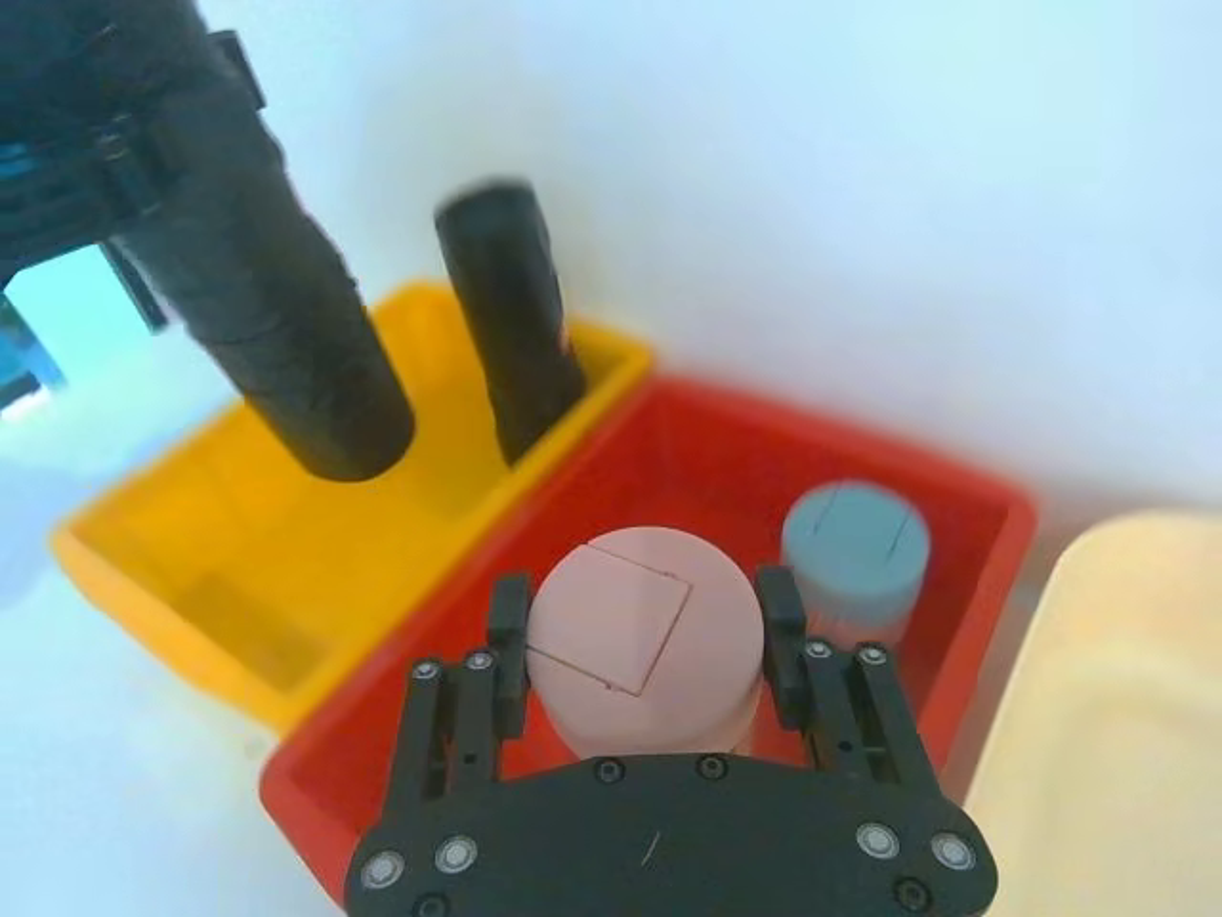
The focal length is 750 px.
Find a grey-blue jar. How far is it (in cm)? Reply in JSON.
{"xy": [856, 543], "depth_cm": 25.9}
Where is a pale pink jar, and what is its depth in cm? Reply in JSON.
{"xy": [638, 640], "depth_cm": 14.2}
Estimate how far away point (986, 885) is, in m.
0.095
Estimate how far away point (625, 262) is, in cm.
36.6
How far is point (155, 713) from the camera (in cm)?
34.0
